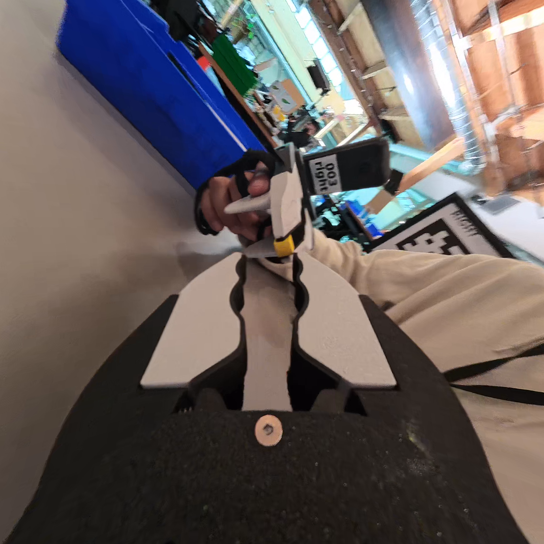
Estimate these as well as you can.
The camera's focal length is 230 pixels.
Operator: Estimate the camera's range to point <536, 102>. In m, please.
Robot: 2.97
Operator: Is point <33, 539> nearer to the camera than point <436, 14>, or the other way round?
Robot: point <33, 539>
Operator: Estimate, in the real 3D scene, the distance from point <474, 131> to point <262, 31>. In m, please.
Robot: 4.79
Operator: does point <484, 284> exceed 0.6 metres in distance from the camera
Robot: No
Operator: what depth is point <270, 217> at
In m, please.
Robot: 0.23
